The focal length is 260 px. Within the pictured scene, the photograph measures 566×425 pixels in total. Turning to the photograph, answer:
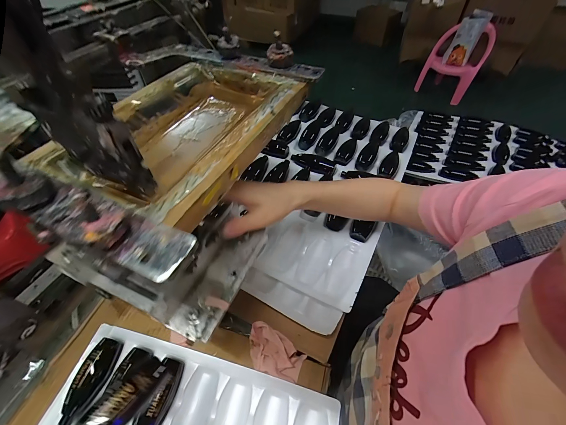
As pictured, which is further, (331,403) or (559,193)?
(331,403)

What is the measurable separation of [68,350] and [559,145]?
1348 mm

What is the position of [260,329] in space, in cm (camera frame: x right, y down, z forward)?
(-3.5, 18.3, 41.2)

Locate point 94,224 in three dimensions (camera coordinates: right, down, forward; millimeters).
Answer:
(-107, 7, 148)

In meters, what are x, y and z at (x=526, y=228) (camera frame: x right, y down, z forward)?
(0.188, 0.012, 0.203)

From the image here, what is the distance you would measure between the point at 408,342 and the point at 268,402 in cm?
22.0

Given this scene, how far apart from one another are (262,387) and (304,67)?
0.417 m

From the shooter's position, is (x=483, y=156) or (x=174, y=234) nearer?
(x=174, y=234)

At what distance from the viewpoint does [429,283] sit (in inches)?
10.25

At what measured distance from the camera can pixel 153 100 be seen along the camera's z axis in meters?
0.288

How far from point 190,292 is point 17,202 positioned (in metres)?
0.152

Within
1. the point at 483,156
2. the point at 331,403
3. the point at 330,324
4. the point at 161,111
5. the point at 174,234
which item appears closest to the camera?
the point at 174,234

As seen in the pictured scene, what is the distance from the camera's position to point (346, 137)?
67.2 centimetres

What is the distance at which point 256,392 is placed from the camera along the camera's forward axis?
1.173ft

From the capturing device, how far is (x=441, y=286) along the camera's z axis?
24.7cm

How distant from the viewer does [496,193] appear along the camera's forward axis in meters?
0.243

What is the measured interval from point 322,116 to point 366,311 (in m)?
0.502

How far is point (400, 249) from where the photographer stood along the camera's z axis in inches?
39.39

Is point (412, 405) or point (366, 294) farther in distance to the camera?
point (366, 294)

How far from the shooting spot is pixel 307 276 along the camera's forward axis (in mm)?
442

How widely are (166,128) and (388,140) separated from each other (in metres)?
0.566

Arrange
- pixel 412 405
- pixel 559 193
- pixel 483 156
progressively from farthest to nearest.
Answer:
pixel 483 156 → pixel 412 405 → pixel 559 193

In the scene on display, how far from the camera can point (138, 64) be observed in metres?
0.328
